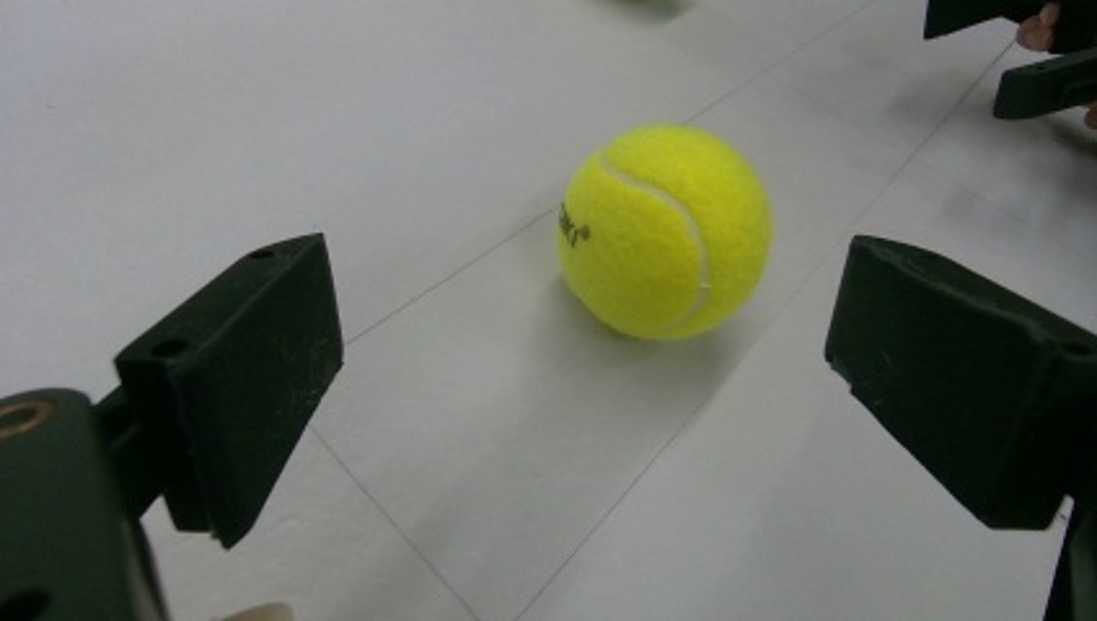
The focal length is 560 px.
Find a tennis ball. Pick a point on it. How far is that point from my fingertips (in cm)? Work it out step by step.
Where the fingertips would meet: at (573, 286), depth ≈ 10.8 cm
Tennis ball: at (663, 234), depth ≈ 15.0 cm
Forward = object depth - fingertip depth = 15.0 - 10.8 = 4.2 cm
Right of the fingertips ≈ 2.6 cm
Down from the fingertips ≈ -1.6 cm
Distance = √(forward² + right² + down²) = √(4.2² + 2.6² + (-1.6)²) = 5.2 cm
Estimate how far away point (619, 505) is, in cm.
15.8
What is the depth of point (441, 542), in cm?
14.5
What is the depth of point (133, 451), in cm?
6.2
